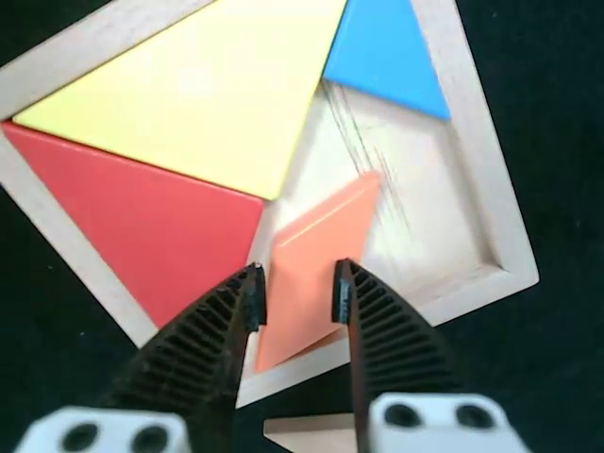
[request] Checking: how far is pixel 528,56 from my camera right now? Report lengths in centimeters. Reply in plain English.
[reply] Pixel 528,56 sits about 11.0 centimetres away.
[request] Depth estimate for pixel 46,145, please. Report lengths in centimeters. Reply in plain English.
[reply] Maybe 11.1 centimetres.
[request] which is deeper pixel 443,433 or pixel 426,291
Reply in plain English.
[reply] Pixel 426,291 is the farther one.
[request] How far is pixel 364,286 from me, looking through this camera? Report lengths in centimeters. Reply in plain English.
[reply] 11.3 centimetres.
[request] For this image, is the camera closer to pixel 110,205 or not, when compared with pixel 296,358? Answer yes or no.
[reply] yes
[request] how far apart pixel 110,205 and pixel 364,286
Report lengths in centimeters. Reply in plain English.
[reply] The distance is about 7.2 centimetres.
